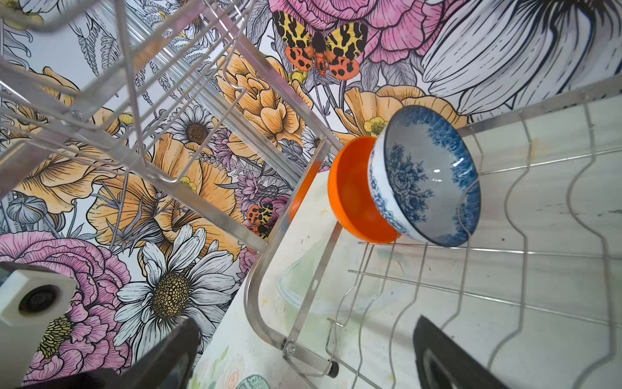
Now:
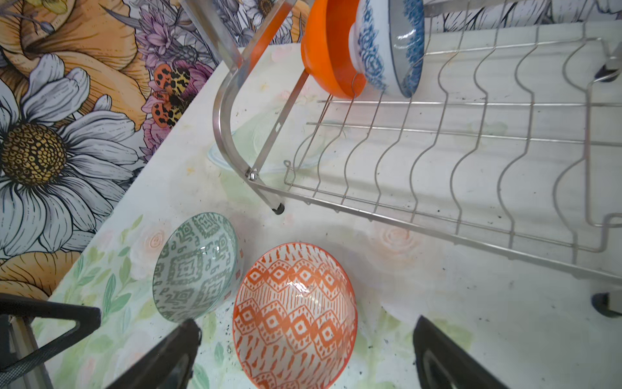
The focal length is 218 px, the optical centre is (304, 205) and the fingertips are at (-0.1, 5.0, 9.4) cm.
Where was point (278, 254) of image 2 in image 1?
out of view
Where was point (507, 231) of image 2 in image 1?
out of view
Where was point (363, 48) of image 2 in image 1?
[380, 209]
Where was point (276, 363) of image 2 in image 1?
out of view
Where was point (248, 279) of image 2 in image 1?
out of view
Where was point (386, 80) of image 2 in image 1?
[415, 237]
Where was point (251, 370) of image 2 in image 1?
out of view
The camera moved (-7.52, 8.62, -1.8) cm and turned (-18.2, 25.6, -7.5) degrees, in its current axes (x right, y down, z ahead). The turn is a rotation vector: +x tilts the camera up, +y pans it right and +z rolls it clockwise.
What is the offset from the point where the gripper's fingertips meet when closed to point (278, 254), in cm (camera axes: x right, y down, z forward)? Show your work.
Match in image 1: out of view, so can't triangulate
Depth by eye ≈ 22.5 cm
Right of the camera ≈ -2.7 cm
Down from the camera ≈ 4.7 cm
From the fingertips = (right, down, depth) - fingertips = (-2.7, 4.7, 22.5) - (-0.1, 5.0, 9.4) = (-2.6, -0.3, 13.1) cm
Between the fingers? no
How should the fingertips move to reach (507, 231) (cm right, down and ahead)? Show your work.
Match in image 1: out of view, so can't triangulate
Depth by eye ≈ 20.6 cm
Right of the camera ≈ 19.3 cm
Down from the camera ≈ 2.3 cm
From the fingertips = (right, down, depth) - fingertips = (19.3, 2.3, 20.6) - (-0.1, 5.0, 9.4) = (19.4, -2.7, 11.2) cm
Between the fingers? no
